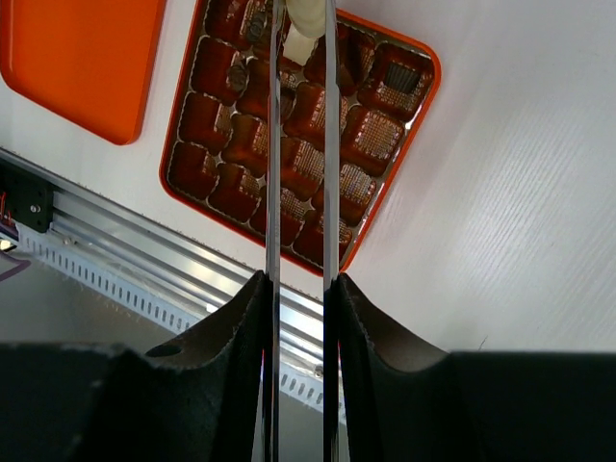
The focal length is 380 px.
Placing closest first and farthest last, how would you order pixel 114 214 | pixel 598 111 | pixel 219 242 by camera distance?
pixel 598 111
pixel 219 242
pixel 114 214

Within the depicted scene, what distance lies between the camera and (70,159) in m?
0.432

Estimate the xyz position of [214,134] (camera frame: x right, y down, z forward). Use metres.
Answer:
(-0.081, -0.082, 0.321)

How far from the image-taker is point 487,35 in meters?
0.267

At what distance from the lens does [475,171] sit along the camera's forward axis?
298mm

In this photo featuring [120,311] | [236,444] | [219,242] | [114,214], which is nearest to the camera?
[236,444]

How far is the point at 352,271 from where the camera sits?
360 millimetres

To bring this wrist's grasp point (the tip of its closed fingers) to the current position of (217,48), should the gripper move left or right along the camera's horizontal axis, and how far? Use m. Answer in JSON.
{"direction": "left", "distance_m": 0.069}

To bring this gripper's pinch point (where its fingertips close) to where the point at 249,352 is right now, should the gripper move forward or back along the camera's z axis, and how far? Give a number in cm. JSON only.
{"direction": "back", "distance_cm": 6.5}

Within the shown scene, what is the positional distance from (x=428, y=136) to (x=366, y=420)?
0.276 metres

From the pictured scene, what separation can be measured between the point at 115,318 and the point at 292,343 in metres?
0.247

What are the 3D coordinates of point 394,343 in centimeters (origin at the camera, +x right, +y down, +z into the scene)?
(1.7, 2.3, 7.7)

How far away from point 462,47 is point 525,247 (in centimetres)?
16.4

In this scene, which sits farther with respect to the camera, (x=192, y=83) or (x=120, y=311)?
(x=120, y=311)

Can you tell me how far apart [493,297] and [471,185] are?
0.333 ft

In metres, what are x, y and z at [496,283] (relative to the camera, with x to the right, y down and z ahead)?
(0.159, 0.045, 0.320)

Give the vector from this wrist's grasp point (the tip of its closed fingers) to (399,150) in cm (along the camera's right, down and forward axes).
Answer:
(6.4, -7.2, 10.7)

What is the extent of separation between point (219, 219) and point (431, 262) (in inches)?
7.44

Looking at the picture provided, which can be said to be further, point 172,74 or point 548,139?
point 172,74

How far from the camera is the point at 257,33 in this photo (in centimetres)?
29.4

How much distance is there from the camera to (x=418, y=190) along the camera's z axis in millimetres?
317

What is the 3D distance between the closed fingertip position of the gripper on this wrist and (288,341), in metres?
0.280

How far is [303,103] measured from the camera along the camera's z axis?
30.9cm

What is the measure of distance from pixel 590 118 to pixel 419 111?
5.01 inches

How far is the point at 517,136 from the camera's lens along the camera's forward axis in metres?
0.281

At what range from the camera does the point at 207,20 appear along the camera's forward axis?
280mm
